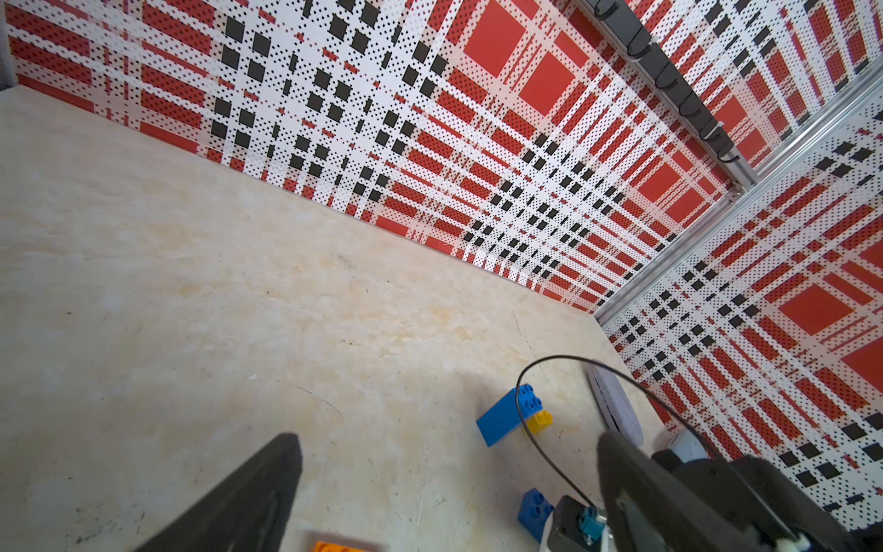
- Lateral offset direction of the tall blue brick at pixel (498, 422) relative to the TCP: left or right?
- right
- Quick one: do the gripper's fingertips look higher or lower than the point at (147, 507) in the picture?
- higher
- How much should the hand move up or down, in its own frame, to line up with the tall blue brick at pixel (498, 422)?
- 23 cm down
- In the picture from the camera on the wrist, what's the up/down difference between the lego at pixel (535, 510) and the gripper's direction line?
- 27 cm down
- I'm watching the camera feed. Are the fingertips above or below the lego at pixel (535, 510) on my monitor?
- above
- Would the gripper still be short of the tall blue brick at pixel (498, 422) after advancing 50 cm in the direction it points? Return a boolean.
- false
